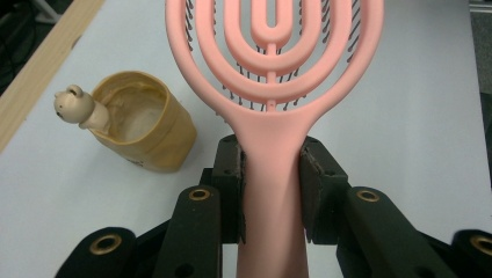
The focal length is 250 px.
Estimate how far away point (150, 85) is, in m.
0.222
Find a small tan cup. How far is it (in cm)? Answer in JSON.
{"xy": [151, 136], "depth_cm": 19.2}
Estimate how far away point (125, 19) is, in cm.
37.7
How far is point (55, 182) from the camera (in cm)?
27.5
